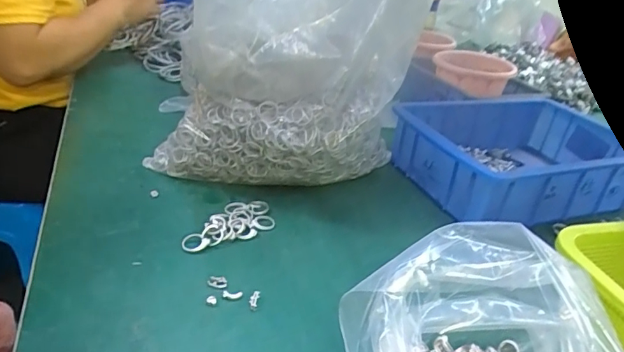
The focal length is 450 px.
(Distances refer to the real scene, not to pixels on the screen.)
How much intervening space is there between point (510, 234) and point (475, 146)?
46.3 centimetres

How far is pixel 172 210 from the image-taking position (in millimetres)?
478

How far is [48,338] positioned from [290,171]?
0.875 ft

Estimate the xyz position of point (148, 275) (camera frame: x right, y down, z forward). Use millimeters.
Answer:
(-141, 85, 392)

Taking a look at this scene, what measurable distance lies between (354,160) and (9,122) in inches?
24.40

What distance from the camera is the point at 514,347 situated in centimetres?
35.1

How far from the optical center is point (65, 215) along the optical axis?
0.448 m

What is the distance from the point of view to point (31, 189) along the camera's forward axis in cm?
104.3

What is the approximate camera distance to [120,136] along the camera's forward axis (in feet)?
1.971

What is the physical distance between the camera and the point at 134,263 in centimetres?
40.0

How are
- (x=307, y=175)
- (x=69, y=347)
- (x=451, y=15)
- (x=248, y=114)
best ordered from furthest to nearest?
(x=451, y=15), (x=307, y=175), (x=248, y=114), (x=69, y=347)

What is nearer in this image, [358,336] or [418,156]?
[358,336]

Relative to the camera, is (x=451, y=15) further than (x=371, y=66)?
Yes

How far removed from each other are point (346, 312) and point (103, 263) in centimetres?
24.5

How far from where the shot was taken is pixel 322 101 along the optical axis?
46.4 cm

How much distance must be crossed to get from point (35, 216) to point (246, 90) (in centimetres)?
63.6

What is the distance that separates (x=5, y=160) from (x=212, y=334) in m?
0.809

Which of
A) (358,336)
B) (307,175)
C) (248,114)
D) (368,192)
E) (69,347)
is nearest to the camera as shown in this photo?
(358,336)

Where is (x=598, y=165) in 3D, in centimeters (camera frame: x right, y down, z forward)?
(33.0, -1.2, 52.2)

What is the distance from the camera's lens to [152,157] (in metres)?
0.543

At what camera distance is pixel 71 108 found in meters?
0.666

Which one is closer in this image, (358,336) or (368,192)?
(358,336)

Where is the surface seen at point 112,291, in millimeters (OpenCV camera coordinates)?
(-163, 94, 371)
